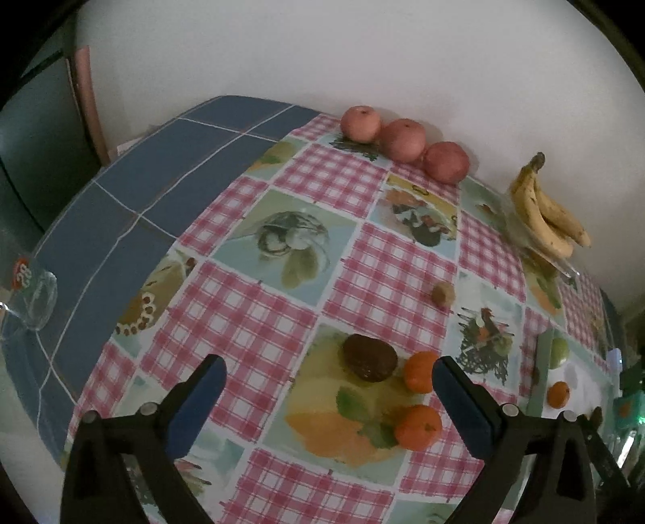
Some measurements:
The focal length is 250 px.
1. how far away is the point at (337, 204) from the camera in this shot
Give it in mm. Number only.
284
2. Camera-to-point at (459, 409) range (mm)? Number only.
77
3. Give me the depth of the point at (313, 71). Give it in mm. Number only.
358
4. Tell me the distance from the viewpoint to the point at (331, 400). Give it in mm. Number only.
184
